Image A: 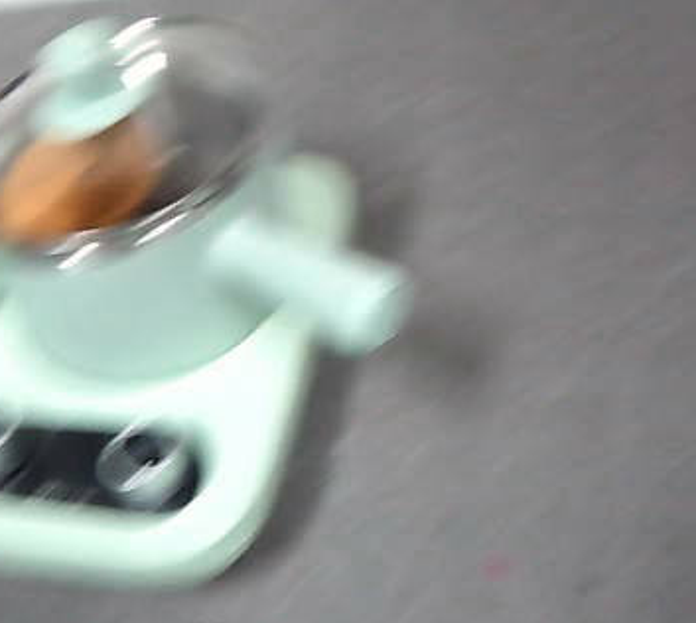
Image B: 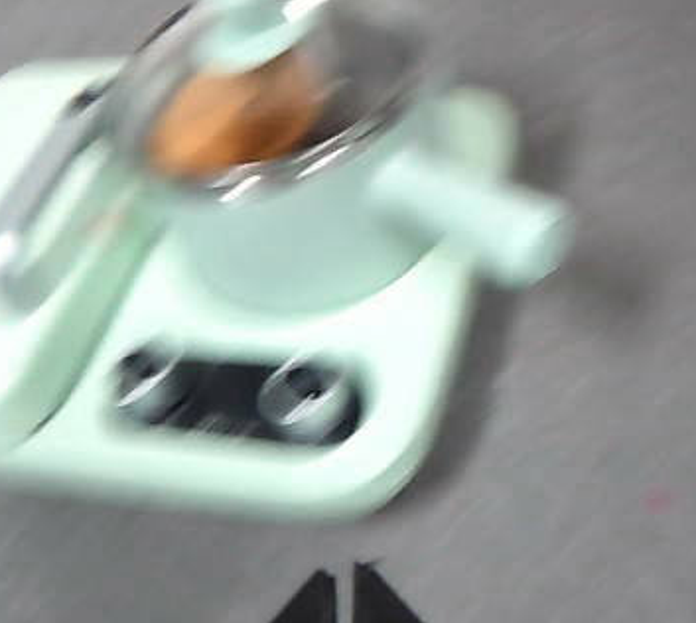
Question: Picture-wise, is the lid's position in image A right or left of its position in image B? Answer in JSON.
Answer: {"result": "left"}

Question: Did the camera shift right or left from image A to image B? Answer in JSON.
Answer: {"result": "left"}

